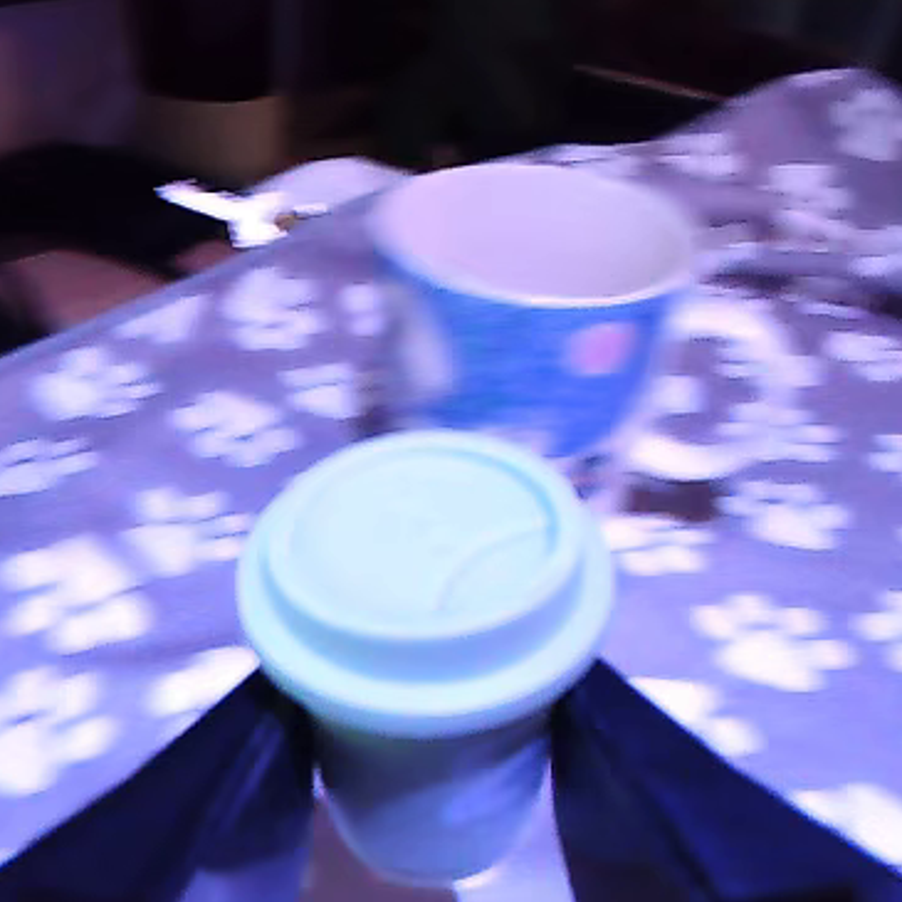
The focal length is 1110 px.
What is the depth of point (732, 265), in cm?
43.4
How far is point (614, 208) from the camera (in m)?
0.308
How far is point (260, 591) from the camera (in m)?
0.107
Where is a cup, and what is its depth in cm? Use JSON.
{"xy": [426, 584], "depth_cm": 10.1}
